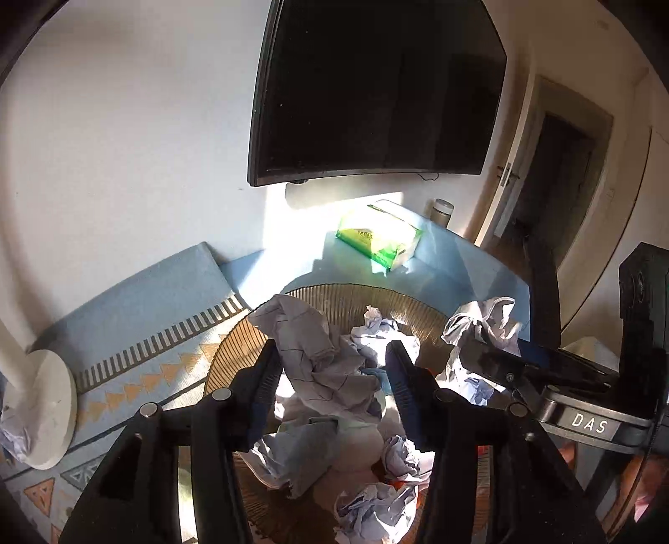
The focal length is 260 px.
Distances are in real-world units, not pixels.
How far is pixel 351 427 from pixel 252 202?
325mm

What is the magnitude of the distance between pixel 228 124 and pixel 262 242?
8.08 inches

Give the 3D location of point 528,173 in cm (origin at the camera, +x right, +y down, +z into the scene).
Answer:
(258.1, -138.9, 242.1)

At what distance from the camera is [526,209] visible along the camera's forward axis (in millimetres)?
2753

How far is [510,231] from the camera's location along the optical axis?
3.048 m

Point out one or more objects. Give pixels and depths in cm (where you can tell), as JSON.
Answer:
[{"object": "crumpled grid paper", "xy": [318, 360]}, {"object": "amber basket", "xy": [234, 347], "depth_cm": 19.0}]

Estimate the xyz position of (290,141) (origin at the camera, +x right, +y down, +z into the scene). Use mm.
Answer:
(-41, -137, 227)

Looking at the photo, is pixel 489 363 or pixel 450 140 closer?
pixel 489 363

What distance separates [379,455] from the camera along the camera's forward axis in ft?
0.513

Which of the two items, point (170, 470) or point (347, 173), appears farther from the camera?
point (347, 173)

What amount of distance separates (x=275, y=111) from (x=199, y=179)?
0.469 ft

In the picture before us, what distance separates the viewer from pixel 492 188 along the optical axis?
1.456 metres

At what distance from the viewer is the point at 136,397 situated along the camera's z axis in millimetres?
186

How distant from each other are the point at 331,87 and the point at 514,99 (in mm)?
1813

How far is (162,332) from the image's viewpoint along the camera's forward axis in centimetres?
25.6

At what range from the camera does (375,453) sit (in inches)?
6.13

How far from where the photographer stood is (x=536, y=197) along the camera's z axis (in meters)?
2.556

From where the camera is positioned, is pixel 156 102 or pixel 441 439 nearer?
pixel 441 439
